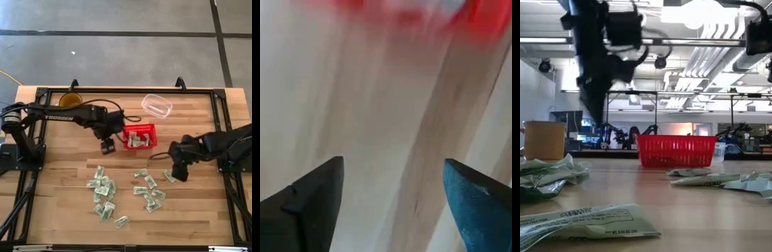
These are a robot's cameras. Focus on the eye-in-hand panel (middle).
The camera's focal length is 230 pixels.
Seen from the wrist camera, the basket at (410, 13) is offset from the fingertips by 1.3 cm right.
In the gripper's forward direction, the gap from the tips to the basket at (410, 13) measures 8.0 cm.
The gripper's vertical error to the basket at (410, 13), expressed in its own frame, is 7.7 cm up.
